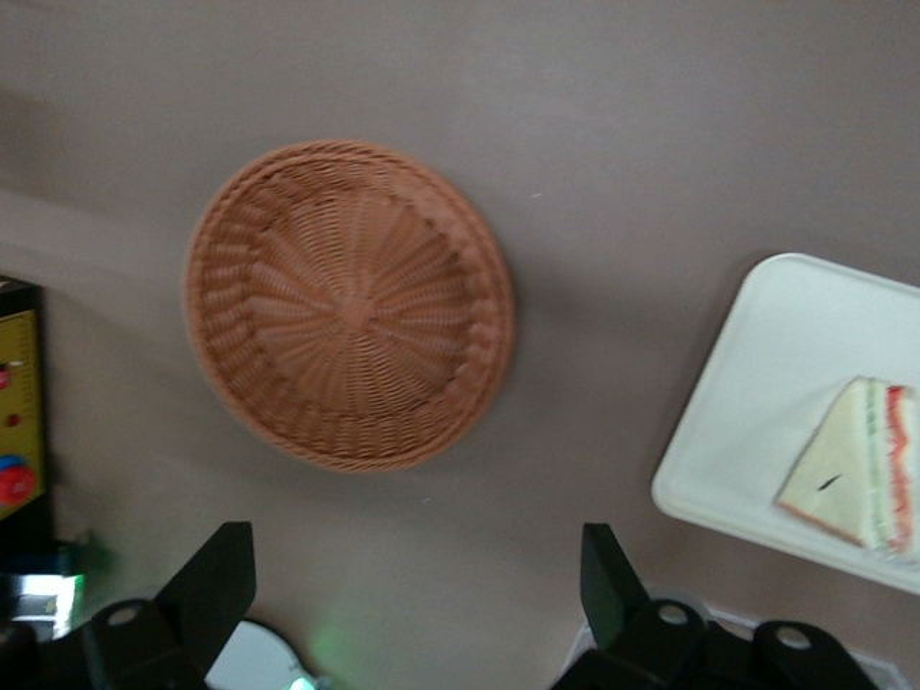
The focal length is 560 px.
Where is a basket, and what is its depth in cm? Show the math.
Pixel: (354, 302)
Opposite edges: (228, 182), (471, 425)
Apparent size = sqrt((471 - 228)^2 + (425 - 182)^2) = 344 px
True size: about 28.9 cm
Distance = focal length * true size / apparent size = 560 * 28.9 / 344 = 47.0 cm
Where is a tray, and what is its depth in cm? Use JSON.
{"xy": [776, 387], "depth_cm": 49.4}
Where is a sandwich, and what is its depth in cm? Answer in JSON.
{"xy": [863, 465], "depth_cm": 50.0}
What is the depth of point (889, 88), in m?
0.414
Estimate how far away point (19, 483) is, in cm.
59.1
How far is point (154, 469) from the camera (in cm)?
63.7
